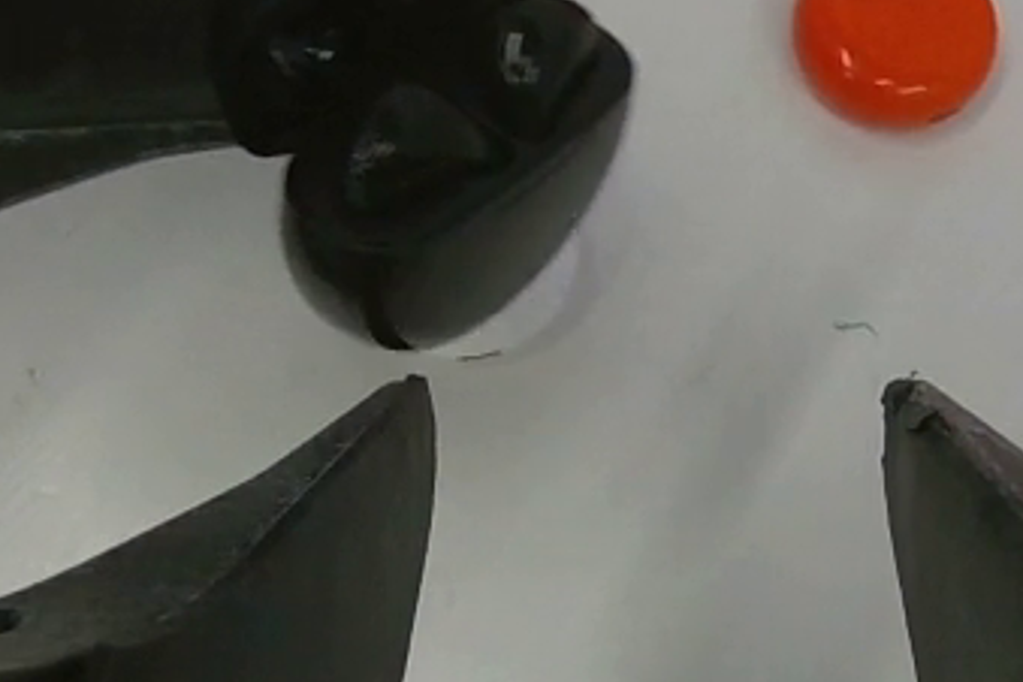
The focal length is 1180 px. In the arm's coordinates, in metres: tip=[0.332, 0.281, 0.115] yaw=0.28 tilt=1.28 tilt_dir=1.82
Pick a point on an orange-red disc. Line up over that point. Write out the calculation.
Orange-red disc: pixel (897, 31)
Where the gripper would land: (619, 540)
Error right in the picture ~ 0.062 m
Error up in the picture ~ 0.113 m
Picture right, in the arm's axes = (cos(yaw), sin(yaw)) = (cos(0.28), sin(0.28)) = (0.961, 0.276)
Picture up, in the arm's axes = (-sin(yaw), cos(yaw)) = (-0.276, 0.961)
Move = error right * picture right + error up * picture up = 0.062 * (0.961, 0.276) + 0.113 * (-0.276, 0.961) = (0.028, 0.126) m
Goal = tip + move = (0.332, 0.281) + (0.028, 0.126) = (0.360, 0.407) m
Length of the move = sqrt(0.028**2 + 0.126**2) = 0.129 m
Lined up already (within 0.02 m)? 0.129 >= 0.02, so no
